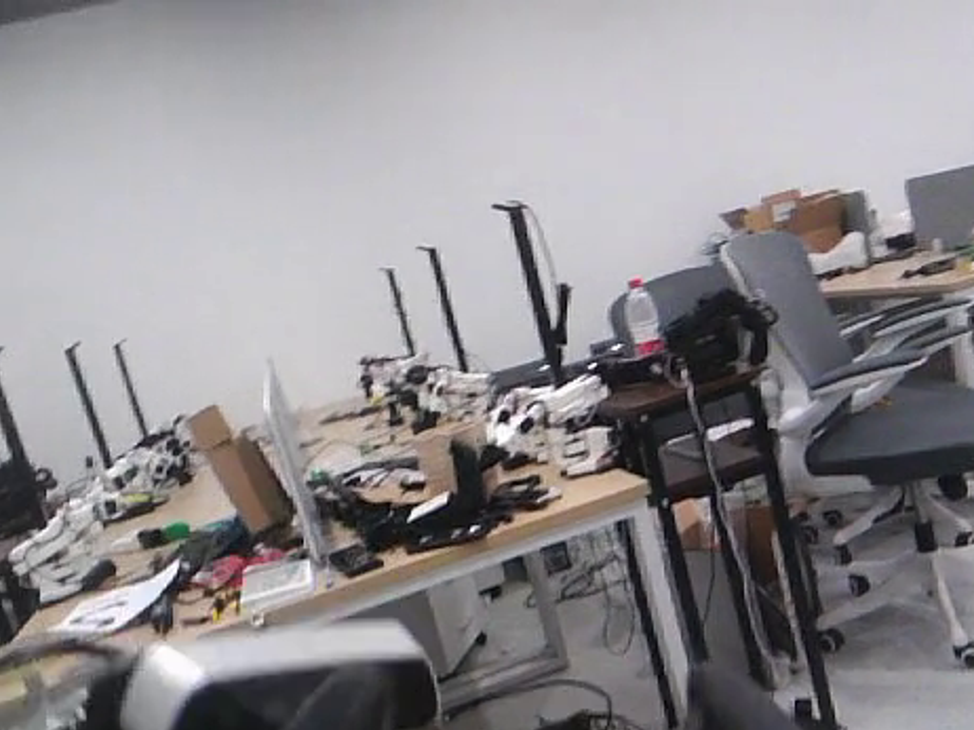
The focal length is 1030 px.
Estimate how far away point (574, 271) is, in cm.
475.0
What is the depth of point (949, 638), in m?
2.494
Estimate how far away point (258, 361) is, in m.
4.586
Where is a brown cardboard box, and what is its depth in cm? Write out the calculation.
Position in the image: (241, 465)
Opposite edges: (227, 441), (274, 527)
Apparent span = √((274 − 227)² + (527 − 441)²) = 98 px
Real span ≈ 20.3 cm
Depth = focal length × real span ÷ apparent span = 1030 × 20.3 ÷ 98 = 213.4 cm
